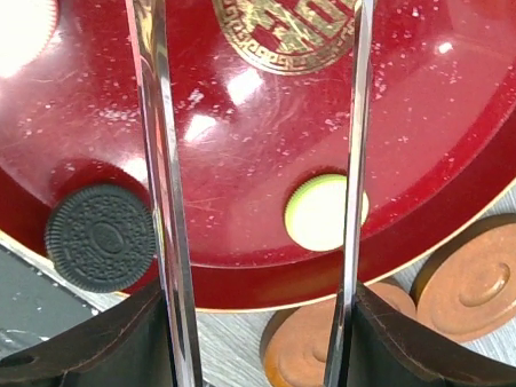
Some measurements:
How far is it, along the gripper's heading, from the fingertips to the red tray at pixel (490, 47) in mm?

124

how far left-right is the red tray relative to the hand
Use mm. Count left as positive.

-110

